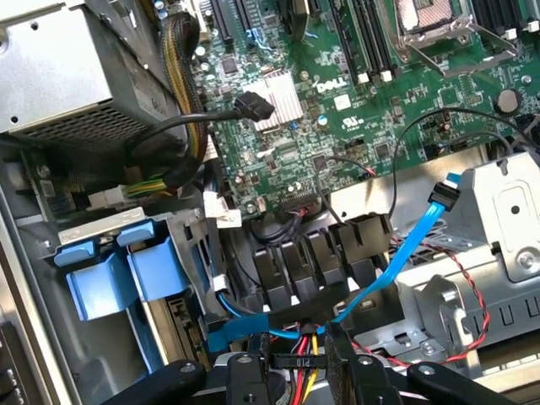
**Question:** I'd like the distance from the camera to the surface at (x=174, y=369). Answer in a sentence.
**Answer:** From the lens, the surface at (x=174, y=369) is about 102 millimeters away.

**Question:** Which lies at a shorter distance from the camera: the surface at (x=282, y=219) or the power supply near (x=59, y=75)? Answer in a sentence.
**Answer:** In this photo, of the surface at (x=282, y=219) and the power supply near (x=59, y=75), the one closer to the camera is the power supply near (x=59, y=75).

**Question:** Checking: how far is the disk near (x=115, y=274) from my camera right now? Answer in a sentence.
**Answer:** The camera is separated from the disk near (x=115, y=274) by 171 millimeters.

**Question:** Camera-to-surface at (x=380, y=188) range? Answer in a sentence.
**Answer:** The surface at (x=380, y=188) has a depth from the camera of 323 millimeters.

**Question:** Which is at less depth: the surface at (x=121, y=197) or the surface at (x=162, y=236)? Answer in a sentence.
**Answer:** Of the surface at (x=121, y=197) and the surface at (x=162, y=236), the shallower in depth is the surface at (x=162, y=236).

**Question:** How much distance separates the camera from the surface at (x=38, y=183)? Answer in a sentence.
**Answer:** The camera depth at the surface at (x=38, y=183) is 176 millimeters.

